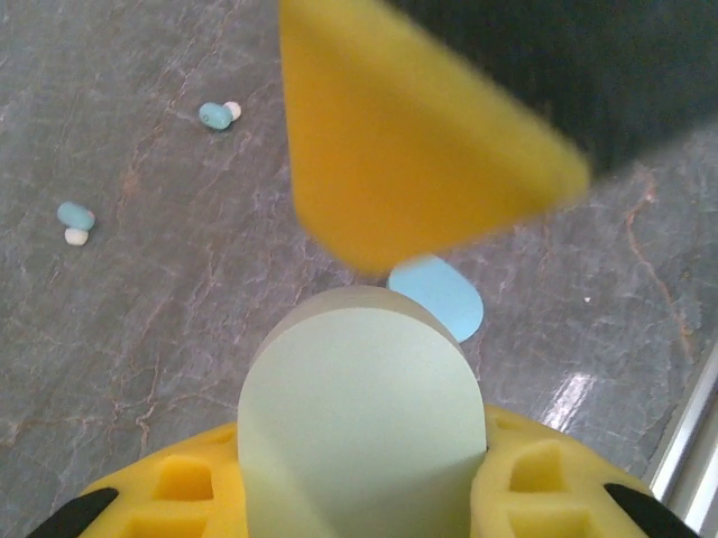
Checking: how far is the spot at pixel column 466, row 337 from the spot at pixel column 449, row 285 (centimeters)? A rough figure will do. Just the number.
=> 3
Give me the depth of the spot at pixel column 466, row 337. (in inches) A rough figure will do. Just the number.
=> 10
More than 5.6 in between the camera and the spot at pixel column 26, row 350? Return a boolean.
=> True
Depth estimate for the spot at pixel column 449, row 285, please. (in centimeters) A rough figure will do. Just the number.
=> 26
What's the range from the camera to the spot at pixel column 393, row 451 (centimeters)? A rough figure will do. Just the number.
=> 7
